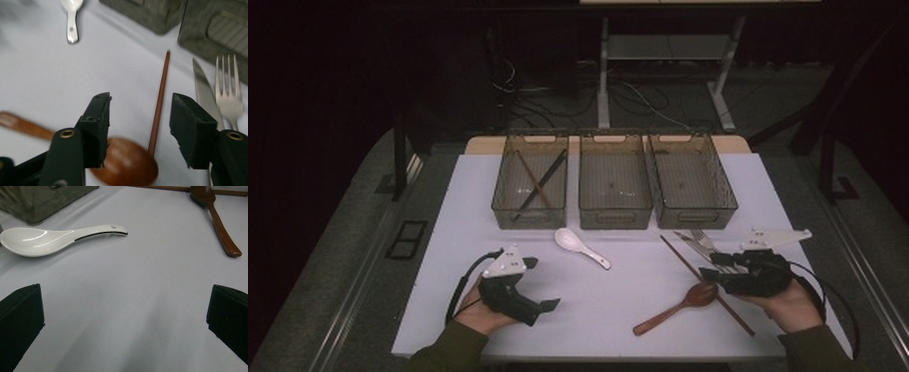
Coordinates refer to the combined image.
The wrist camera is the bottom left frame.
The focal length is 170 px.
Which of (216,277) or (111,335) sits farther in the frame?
(216,277)

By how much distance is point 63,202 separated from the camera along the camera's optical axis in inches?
8.51

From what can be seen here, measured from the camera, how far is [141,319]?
14.4cm

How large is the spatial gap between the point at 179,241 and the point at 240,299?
158 mm

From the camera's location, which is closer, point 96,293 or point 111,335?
point 111,335

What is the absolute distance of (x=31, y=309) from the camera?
66mm

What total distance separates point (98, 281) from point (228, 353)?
0.12 metres

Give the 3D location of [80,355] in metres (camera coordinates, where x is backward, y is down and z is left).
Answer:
(-0.118, 0.055, 0.031)

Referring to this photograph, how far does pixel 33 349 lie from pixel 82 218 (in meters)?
0.17

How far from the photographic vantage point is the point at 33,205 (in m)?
0.18

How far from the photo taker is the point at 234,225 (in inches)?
10.56

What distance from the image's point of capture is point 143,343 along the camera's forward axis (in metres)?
0.13

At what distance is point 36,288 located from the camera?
0.233 feet

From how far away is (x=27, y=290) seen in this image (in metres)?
0.07

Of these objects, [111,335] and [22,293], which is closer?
[22,293]

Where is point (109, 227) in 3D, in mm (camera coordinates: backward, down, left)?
(-196, -60, 17)

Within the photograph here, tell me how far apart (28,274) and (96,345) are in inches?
3.64
